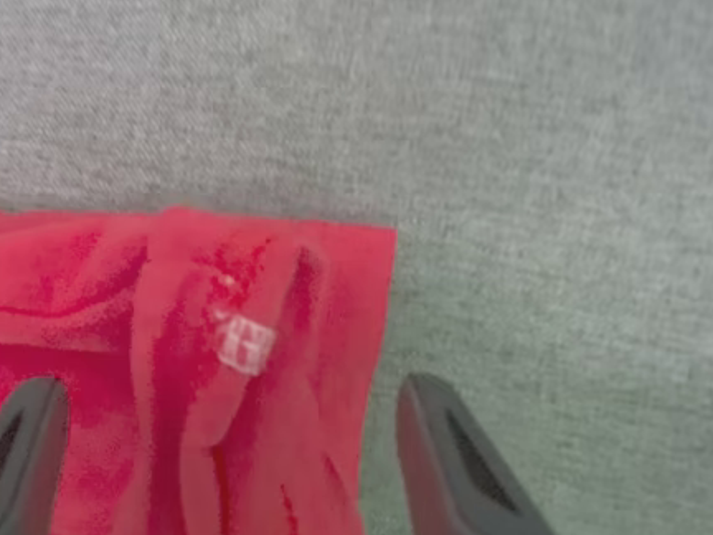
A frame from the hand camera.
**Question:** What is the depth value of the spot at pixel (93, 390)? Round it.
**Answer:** ~0.13 m

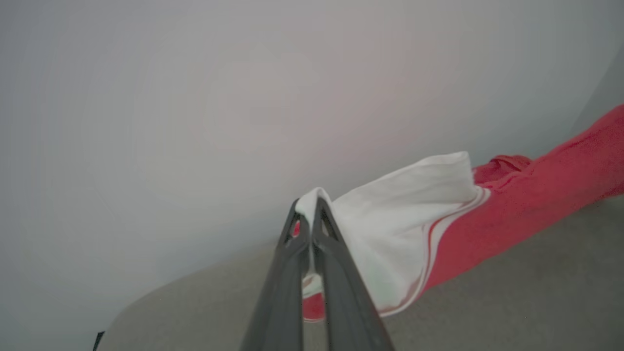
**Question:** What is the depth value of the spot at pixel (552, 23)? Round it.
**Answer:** ~0.30 m

